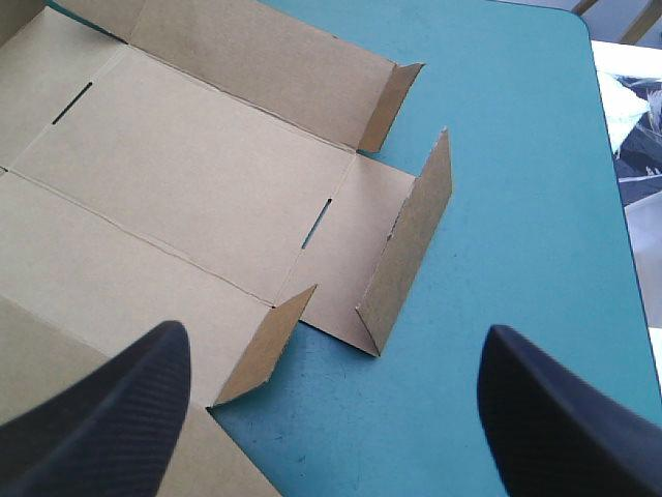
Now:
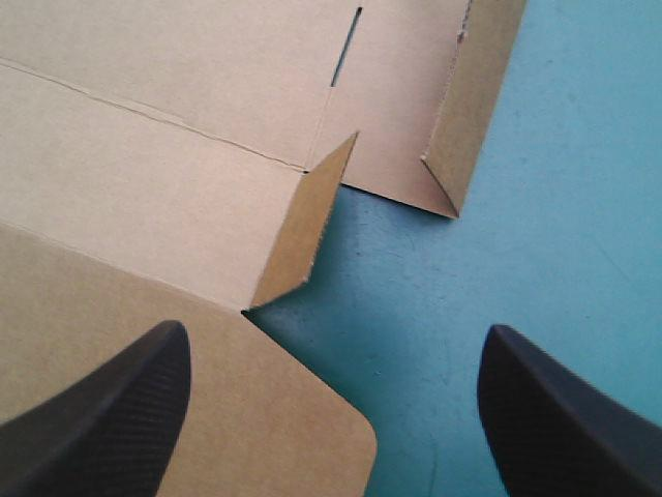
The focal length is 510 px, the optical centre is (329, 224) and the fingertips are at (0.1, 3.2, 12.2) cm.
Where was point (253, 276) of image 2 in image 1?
[221, 381]
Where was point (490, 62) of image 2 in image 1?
[412, 252]
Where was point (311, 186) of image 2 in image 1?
[277, 318]
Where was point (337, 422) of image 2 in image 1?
out of view
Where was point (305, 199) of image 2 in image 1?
[271, 326]
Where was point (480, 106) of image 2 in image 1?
[401, 279]
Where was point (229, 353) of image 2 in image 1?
[190, 441]
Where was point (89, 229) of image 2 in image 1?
[100, 328]
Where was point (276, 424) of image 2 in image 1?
out of view
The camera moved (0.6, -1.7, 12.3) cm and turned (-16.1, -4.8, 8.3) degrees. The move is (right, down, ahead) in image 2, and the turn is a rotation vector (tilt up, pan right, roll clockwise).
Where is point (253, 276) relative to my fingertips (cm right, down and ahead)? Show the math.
Same point in image 1: (221, 381)
Lens distortion: small
Corrected for the turn = (221, 381) rotated by (16.1, 4.8, -8.3) degrees = (281, 242)
Parallax in y = 242 - 276 = -34 px
Pixels from centre = 242 - 224 = 18 px
Depth = (focal length * move down - pixels from centre * move ahead) / parallax = (510 * (-1.7) - 18 * 12.3) / (-34) = (-867 - 221.4) / (-34) = -1088.4 / (-34) = 32.0 cm
Right of the camera = (x - centre x) * depth / focal length = (253 - 329) * 32.0 / 510 = -4.8 cm
Down from the camera = (y - centre y) * depth / focal length = (276 - 224) * 32.0 / 510 = 3.3 cm
From the fingertips = (right, down, depth) - fingertips = (-4.8, 3.3, 32.0) - (0.1, 3.2, 12.2) = (-4.9, 0.1, 19.8) cm
Would the fingertips close on that exact spot? no
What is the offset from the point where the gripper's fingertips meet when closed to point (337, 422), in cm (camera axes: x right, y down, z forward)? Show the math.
Same point in image 1: out of view, so can't triangulate
Estimated depth: about 29.6 cm
Right of the camera = (x - centre x) * depth / focal length = (337 - 329) * 29.6 / 510 = 0.5 cm
Down from the camera = (y - centre y) * depth / focal length = (422 - 224) * 29.6 / 510 = 11.5 cm
From the fingertips = (right, down, depth) - fingertips = (0.5, 11.5, 29.6) - (0.1, 3.2, 12.2) = (0.4, 8.3, 17.4) cm
Would the fingertips close on that exact spot? no
